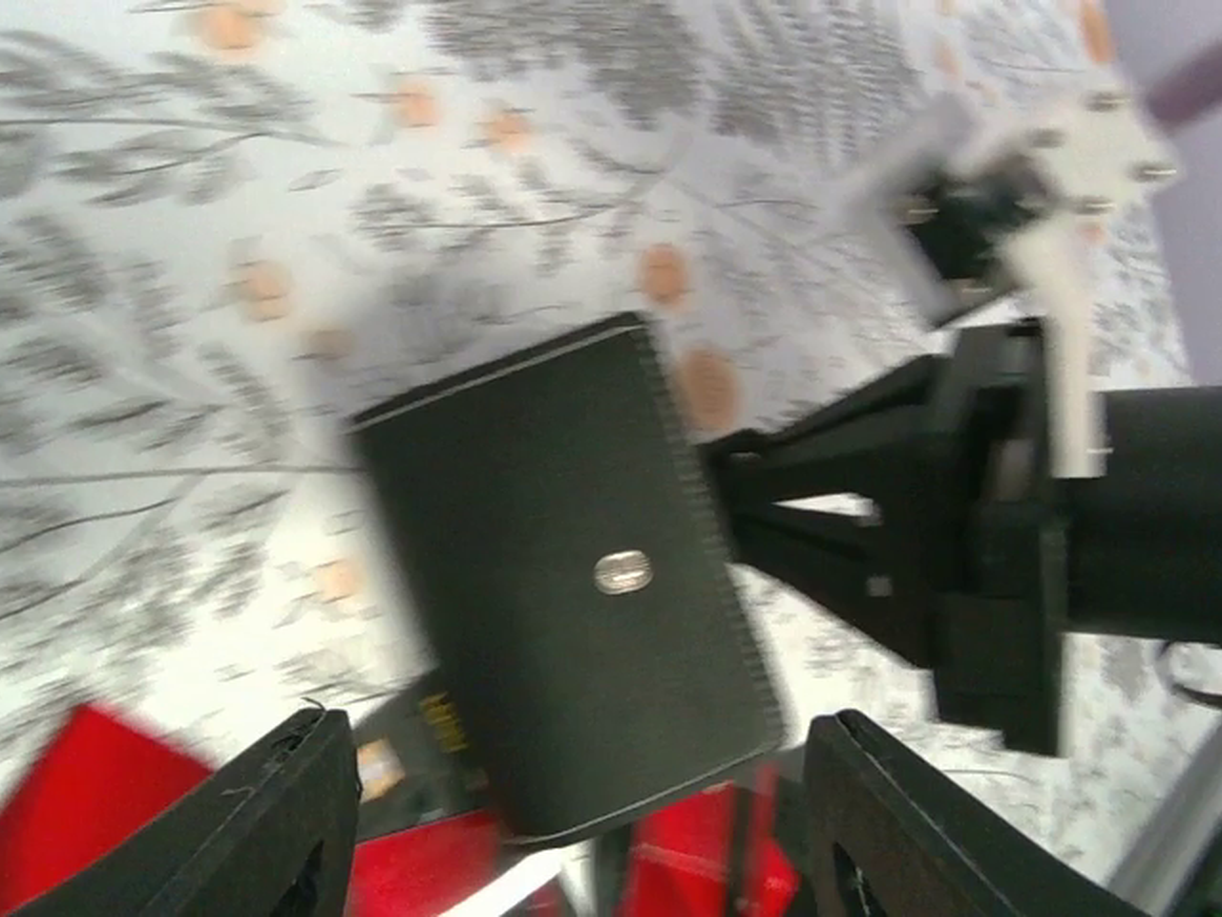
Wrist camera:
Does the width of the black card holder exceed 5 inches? no
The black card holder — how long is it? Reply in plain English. 4.1 inches.
